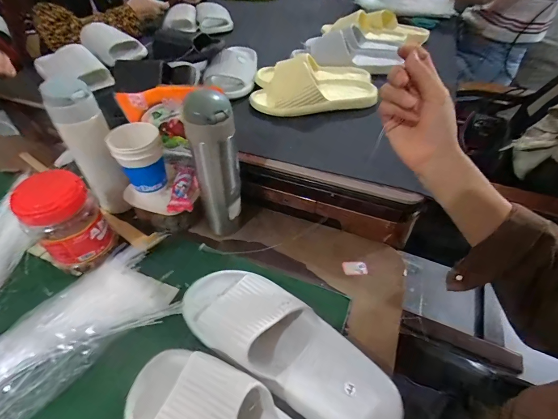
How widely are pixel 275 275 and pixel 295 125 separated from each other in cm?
28.3

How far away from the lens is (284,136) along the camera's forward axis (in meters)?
0.58

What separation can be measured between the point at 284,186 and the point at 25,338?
1.317ft

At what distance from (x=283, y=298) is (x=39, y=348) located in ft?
0.96

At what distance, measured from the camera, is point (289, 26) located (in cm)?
128.1

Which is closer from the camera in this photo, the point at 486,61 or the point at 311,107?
the point at 311,107

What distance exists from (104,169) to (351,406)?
0.49 metres

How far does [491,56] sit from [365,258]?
1.10 metres

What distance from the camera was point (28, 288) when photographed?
44.8 cm

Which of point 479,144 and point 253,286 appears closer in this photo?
point 253,286

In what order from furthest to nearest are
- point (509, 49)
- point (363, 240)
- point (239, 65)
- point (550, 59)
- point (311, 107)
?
point (550, 59)
point (509, 49)
point (239, 65)
point (311, 107)
point (363, 240)

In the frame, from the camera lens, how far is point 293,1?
1166 millimetres

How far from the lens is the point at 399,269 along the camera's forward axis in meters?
0.48

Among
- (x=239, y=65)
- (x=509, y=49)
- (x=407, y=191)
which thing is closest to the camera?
(x=407, y=191)

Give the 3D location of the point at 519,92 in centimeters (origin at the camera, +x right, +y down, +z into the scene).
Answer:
(78.5, -38.0, 99.1)

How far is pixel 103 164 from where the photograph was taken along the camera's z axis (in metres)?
0.50

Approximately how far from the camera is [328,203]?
19.98 inches

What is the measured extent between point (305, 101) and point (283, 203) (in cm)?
19.9

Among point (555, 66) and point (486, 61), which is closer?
point (486, 61)

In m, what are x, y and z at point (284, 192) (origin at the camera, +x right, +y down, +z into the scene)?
(0.009, -0.030, 0.535)

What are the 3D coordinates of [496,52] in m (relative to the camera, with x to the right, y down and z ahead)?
(0.799, -0.577, 1.120)

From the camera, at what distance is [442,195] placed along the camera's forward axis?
34.6 cm

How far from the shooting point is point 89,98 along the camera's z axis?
17.53 inches
